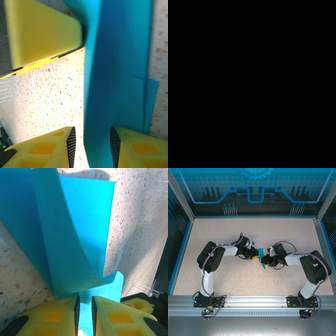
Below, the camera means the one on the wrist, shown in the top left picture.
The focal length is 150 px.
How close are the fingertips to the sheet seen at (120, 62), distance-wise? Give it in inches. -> Around 1.9 in to the sheet seen at (120, 62).
